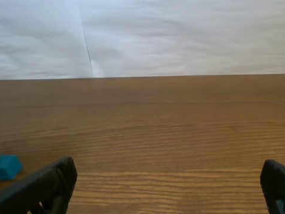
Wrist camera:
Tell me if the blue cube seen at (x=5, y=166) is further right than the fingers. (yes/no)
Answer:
no
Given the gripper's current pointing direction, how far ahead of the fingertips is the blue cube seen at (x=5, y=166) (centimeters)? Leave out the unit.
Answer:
13.8
